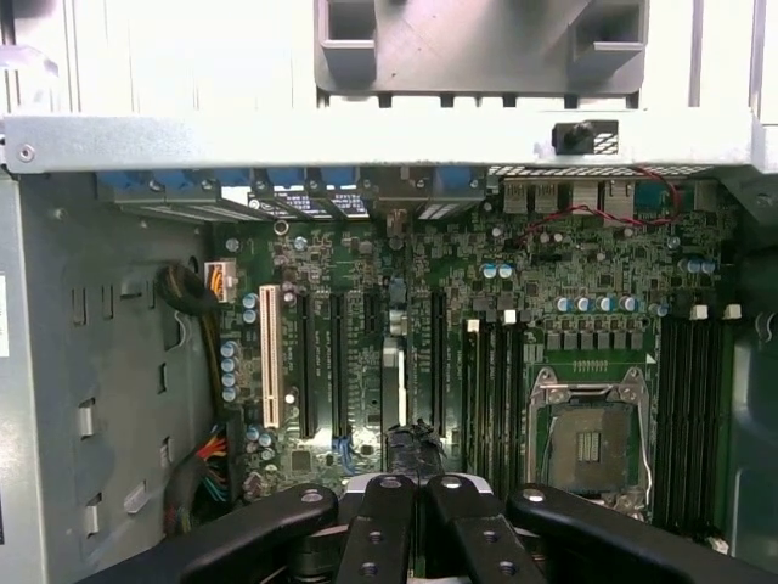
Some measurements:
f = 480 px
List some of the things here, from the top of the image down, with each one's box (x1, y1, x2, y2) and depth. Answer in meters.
1. red cable: [518, 167, 682, 241], 0.279 m
2. green computer motherboard: [215, 181, 738, 516], 0.297 m
3. blue capacitor: [481, 264, 497, 279], 0.291 m
4. beige expansion slot: [259, 285, 283, 428], 0.283 m
5. black memory slot: [430, 292, 447, 437], 0.292 m
6. black memory slot: [329, 293, 349, 438], 0.293 m
7. black memory slot: [297, 294, 317, 439], 0.292 m
8. blue capacitor: [597, 297, 614, 313], 0.292 m
9. blue capacitor: [220, 341, 239, 359], 0.291 m
10. blue capacitor: [220, 358, 237, 374], 0.291 m
11. multicolored wire bundle: [197, 427, 227, 502], 0.267 m

